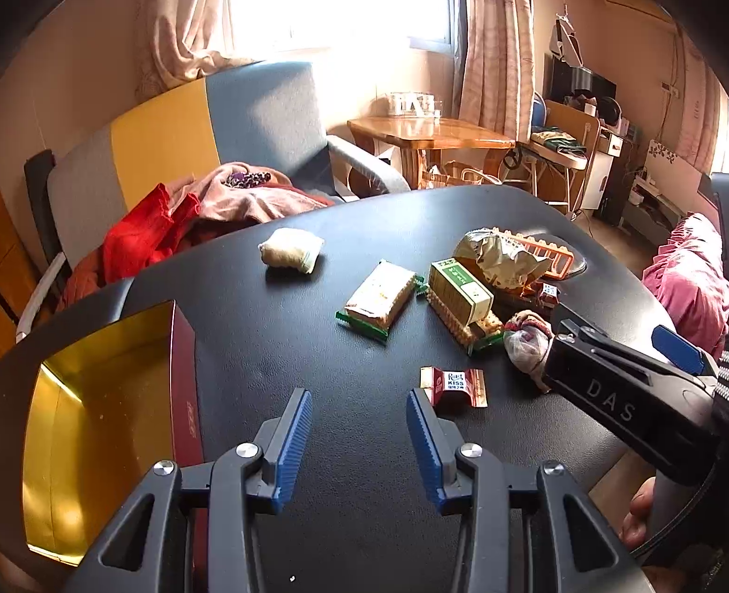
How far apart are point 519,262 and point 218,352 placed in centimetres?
35.1

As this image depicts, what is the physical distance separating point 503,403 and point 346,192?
97.7 centimetres

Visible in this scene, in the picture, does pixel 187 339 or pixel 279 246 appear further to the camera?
pixel 279 246

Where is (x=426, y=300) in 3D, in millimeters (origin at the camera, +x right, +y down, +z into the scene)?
(73, 5, 334)

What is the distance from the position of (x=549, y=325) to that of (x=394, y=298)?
0.167 m

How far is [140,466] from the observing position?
0.180 m

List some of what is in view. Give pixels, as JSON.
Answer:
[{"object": "gold-lined red box", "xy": [107, 404]}]

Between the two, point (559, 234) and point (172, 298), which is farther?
point (559, 234)

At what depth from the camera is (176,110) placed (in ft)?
2.152

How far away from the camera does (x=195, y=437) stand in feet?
0.646

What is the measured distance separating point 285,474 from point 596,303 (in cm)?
45.0

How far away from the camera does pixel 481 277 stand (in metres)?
0.325

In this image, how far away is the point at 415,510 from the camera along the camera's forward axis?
6.75 inches

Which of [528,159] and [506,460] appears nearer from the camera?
[506,460]

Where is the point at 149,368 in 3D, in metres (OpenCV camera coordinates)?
(-0.256, 0.080, 0.264)

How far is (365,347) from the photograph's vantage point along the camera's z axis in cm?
28.8

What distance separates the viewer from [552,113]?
1360 millimetres

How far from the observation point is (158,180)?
2.405 feet
